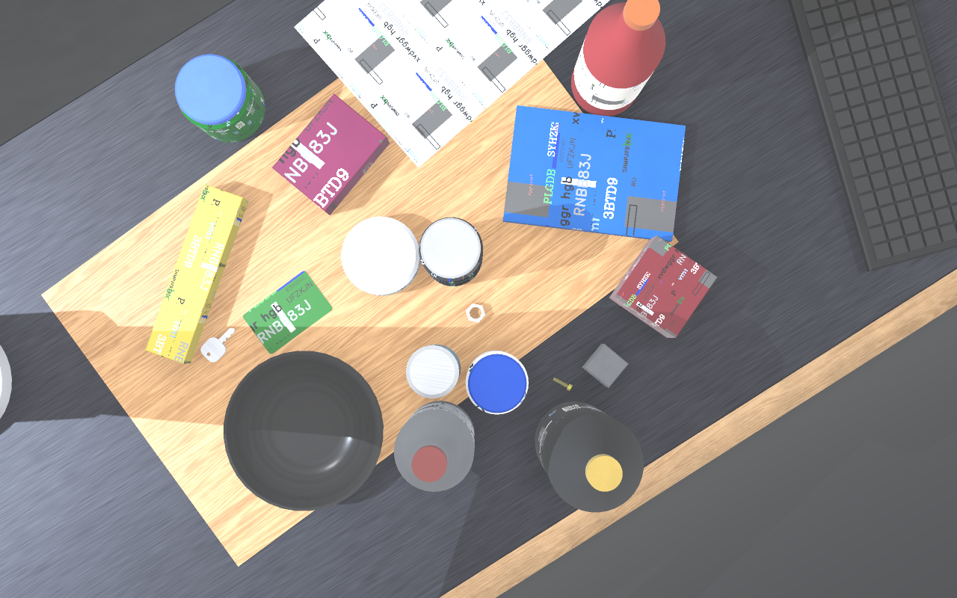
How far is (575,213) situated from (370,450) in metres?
0.341

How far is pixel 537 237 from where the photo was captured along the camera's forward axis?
4.332 feet

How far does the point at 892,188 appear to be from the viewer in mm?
1308

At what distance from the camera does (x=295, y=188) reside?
1.322 metres

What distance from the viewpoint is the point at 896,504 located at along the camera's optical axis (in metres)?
1.320

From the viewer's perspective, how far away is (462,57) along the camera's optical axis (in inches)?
52.22

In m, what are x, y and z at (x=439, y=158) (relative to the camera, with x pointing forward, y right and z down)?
(1.323, -0.043, -0.157)

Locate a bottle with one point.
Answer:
(588, 457)

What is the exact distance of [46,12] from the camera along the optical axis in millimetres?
1455

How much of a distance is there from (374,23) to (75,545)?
2.180 feet

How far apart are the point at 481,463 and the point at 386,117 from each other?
1.303 ft

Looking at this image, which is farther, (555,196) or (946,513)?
(555,196)

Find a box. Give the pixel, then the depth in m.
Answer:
(197, 275), 1.283 m

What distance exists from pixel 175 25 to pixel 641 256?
84.0 cm

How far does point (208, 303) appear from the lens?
1.297 meters

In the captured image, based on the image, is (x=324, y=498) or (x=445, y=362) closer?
(x=445, y=362)

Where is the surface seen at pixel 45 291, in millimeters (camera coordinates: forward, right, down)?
(1318, -478, -8)

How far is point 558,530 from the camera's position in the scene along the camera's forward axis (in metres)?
2.092

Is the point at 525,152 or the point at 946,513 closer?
the point at 946,513
